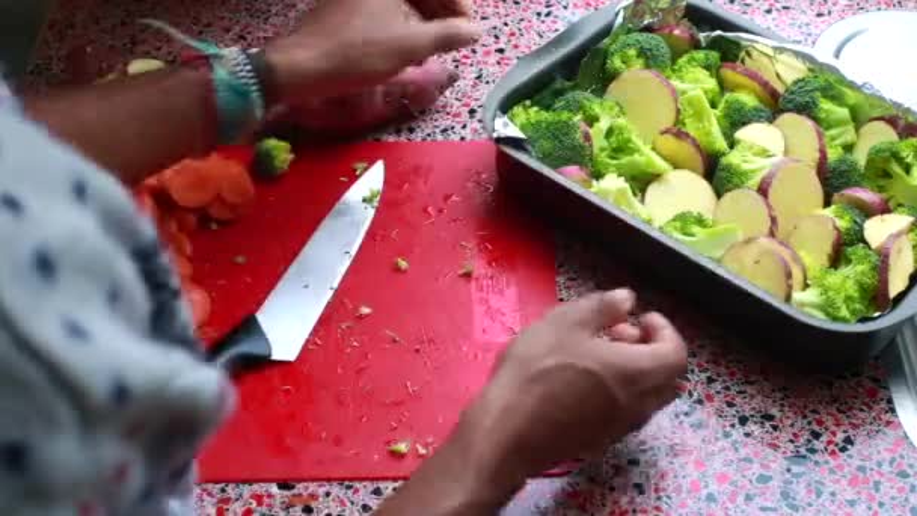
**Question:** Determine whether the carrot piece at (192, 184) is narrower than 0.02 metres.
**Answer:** No.

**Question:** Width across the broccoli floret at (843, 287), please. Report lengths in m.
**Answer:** 0.05 metres.

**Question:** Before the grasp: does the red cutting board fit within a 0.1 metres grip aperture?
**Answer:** No.

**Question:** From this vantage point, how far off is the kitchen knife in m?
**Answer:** 1.27 metres.

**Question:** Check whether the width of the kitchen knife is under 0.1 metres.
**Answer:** Yes.

